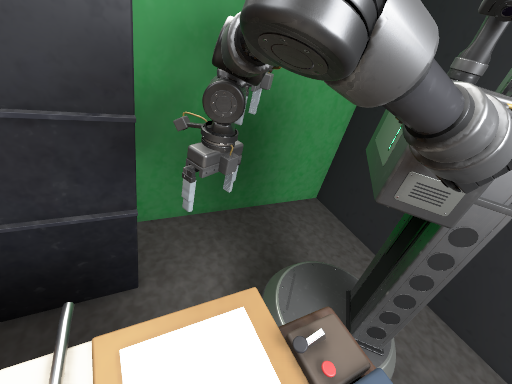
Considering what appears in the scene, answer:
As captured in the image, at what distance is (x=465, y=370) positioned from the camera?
123.6 centimetres

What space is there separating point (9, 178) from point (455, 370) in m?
1.888

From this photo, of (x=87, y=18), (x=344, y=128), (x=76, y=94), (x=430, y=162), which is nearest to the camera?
(x=430, y=162)

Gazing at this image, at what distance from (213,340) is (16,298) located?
0.984 meters

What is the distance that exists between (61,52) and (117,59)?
115 millimetres

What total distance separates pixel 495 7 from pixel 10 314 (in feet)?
5.304

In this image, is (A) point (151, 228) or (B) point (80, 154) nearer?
(B) point (80, 154)

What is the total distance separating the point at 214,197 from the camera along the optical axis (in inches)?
66.73

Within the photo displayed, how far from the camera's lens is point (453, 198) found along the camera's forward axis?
0.542m

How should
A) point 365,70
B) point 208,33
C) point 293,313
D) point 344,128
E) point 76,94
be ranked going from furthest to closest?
point 344,128 > point 208,33 > point 293,313 > point 76,94 > point 365,70

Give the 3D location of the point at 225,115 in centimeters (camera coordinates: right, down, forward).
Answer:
(-5.1, -12.7, 43.5)

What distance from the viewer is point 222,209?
1.793 meters

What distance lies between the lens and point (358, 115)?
1.795 metres

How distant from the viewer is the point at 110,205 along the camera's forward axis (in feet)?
2.917

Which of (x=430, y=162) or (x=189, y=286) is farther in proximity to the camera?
(x=189, y=286)

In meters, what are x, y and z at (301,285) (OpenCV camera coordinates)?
(0.191, 0.393, 1.102)

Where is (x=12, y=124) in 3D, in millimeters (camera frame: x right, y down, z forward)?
(-595, -165, 641)

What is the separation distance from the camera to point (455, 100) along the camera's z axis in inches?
11.14

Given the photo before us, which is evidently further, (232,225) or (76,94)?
(232,225)

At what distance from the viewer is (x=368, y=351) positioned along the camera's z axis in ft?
3.050

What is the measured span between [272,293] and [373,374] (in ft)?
2.370

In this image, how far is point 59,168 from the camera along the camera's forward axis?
74.8 cm

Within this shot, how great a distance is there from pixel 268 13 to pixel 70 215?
92.7cm
